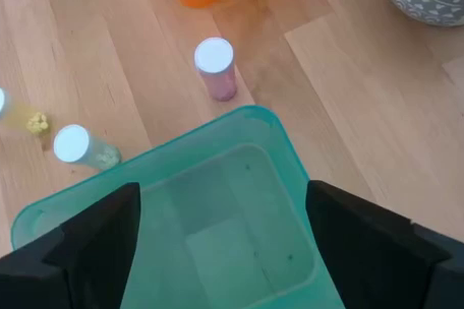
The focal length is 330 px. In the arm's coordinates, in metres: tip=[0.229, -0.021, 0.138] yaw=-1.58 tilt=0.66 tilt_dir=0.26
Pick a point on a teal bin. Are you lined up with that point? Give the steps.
Teal bin: pixel (229, 267)
Spot straight below the gripper: (249, 217)
Error right in the image ≈ -0.016 m
Error up in the image ≈ -0.037 m
Image right, in the arm's axes = (cos(yaw), sin(yaw)) = (cos(-1.58), sin(-1.58)) = (-0.009, -1.000)
Image up, in the arm's axes = (-sin(yaw), cos(yaw)) = (1.000, -0.009)
Move = error right × image right + error up × image up = -0.016 × (-0.009, -1.000) + (-0.037) × (1.000, -0.009) = (-0.037, 0.016) m
Target = tip + move = (0.229, -0.021) + (-0.037, 0.016) = (0.192, -0.005) m
Length of the move = √((-0.037)² + 0.016²) = 0.040 m
Lined up (within 0.02 m)? 0.040 ≥ 0.02, so no
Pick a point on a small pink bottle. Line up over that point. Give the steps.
Small pink bottle: pixel (213, 54)
Spot straight below the gripper: (249, 217)
Error right in the image ≈ -0.017 m
Error up in the image ≈ 0.104 m
Image right, in the arm's axes = (cos(yaw), sin(yaw)) = (cos(-1.58), sin(-1.58)) = (-0.009, -1.000)
Image up, in the arm's axes = (-sin(yaw), cos(yaw)) = (1.000, -0.009)
Move = error right × image right + error up × image up = -0.017 × (-0.009, -1.000) + 0.104 × (1.000, -0.009) = (0.104, 0.016) m
Target = tip + move = (0.229, -0.021) + (0.104, 0.016) = (0.333, -0.005) m
Length of the move = √(0.104² + 0.016²) = 0.105 m
Lined up before the move (within 0.02 m)? 0.105 ≥ 0.02, so no
